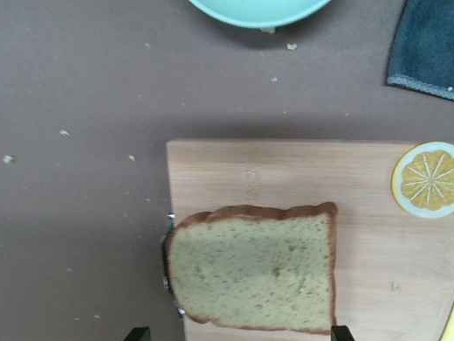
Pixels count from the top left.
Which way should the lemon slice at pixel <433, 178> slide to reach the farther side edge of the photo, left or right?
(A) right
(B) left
(B) left
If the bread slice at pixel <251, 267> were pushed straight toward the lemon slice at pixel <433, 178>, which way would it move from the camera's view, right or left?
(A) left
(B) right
(B) right
